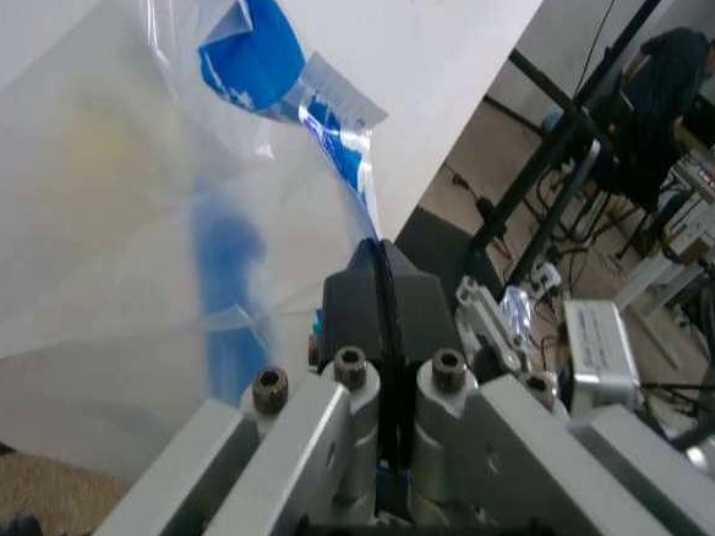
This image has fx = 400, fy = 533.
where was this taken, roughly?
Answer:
A cluttered indoor workspace or lab
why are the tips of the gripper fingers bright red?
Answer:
They aren't red, the fingertips are black.
Q: distance between point 126,160 and the point seen at 445,27, in cm? Tell me briefly.
Answer:
~37.8 centimeters
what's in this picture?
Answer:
A gripper with black fingertips is pinching a clear plastic bag with blue markings over a white surface, with a person and cluttered equipment in the background.
